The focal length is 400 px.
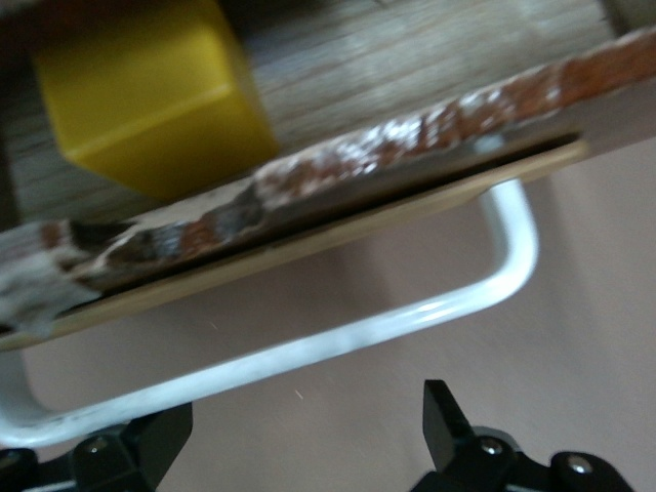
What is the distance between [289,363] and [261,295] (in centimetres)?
15.2

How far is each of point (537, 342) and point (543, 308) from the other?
0.86 inches

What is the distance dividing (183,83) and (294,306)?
0.528ft

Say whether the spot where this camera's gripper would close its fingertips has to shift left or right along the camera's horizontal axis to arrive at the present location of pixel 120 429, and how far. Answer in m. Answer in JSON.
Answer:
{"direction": "left", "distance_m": 0.052}

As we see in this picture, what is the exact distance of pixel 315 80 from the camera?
0.180 meters

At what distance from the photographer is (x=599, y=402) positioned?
0.236 m

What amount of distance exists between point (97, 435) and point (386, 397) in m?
0.177

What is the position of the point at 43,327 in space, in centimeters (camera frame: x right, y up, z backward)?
(-8.1, -2.2, -11.1)

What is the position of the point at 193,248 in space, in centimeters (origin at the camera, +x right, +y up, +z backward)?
(-3.4, 0.0, -9.8)

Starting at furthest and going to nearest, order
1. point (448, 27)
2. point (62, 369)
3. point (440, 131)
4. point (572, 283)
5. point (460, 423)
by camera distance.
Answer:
point (62, 369)
point (572, 283)
point (448, 27)
point (460, 423)
point (440, 131)

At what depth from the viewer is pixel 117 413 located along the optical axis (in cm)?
11.8

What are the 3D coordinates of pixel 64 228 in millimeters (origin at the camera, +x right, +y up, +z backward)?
(-65, 5, -96)

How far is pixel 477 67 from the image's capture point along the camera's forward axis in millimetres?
172

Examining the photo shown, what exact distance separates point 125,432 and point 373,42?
17.9cm

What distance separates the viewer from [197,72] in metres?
0.131

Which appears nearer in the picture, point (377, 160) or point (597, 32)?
point (377, 160)

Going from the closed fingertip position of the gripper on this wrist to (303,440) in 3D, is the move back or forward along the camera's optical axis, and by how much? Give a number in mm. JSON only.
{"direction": "forward", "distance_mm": 86}

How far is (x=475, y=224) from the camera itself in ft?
0.841

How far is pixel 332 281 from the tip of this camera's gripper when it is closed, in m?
0.106

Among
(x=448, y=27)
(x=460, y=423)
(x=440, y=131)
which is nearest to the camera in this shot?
(x=440, y=131)

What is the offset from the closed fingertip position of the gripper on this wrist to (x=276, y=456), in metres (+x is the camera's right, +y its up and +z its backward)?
(-0.025, -0.068, -0.086)

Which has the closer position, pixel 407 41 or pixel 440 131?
pixel 440 131

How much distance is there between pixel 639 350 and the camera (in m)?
0.238

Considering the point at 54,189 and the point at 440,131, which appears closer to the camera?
the point at 440,131

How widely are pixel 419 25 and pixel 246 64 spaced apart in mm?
80

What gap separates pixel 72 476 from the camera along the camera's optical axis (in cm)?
9.6

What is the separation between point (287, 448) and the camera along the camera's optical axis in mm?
250
